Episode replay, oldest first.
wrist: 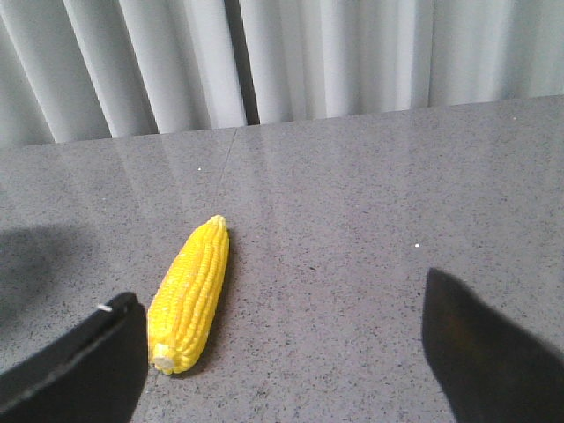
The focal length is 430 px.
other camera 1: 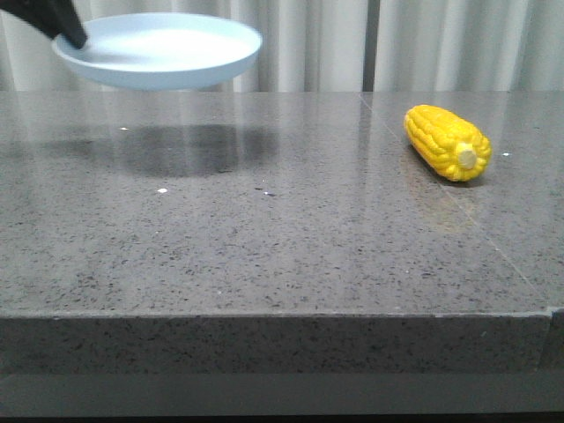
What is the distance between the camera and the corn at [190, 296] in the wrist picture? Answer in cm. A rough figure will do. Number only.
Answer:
35
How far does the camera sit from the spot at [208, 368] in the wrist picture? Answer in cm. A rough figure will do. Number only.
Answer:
34
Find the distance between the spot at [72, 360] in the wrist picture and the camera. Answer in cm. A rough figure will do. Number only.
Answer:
8
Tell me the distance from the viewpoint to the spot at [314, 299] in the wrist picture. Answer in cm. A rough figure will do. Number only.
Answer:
39
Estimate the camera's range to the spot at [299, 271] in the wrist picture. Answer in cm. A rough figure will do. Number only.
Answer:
42
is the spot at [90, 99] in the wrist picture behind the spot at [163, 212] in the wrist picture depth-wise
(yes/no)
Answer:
Yes.
